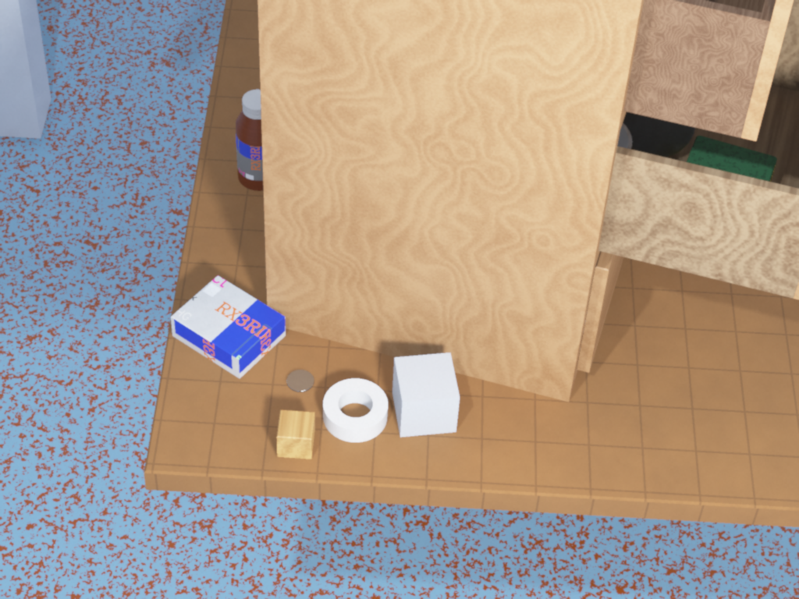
**What's the camera's distance to the box seen at 229,326?
Options: 1.62 m | 0.99 m | 2.66 m**
1.62 m

**Tell me how far it is between the block seen at 296,434 and the box seen at 229,326.
Options: 0.29 m | 0.07 m | 0.03 m | 0.14 m**
0.14 m

**Quick one: depth of the block seen at 296,434?
Options: 2.64 m | 1.54 m**
1.54 m

**Can you estimate how far the point at 659,518 is from the point at 251,132?
Options: 5.77 m | 0.55 m | 2.64 m | 1.21 m**
0.55 m

**What's the depth of the coin seen at 300,381 in this frame?
Options: 0.74 m | 0.34 m | 1.62 m**
1.62 m

